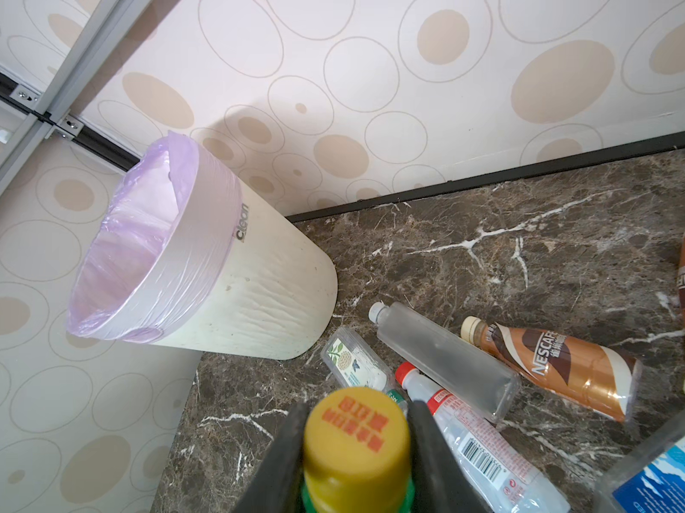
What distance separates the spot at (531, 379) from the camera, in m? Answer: 0.289 metres
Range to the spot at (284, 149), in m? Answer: 0.550 metres
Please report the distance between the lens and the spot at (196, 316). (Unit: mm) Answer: 350 millimetres
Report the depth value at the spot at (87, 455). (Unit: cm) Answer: 58.5 centimetres
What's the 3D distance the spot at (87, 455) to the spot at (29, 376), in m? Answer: 0.178 metres
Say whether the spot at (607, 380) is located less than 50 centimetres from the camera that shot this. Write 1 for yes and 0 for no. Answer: 1
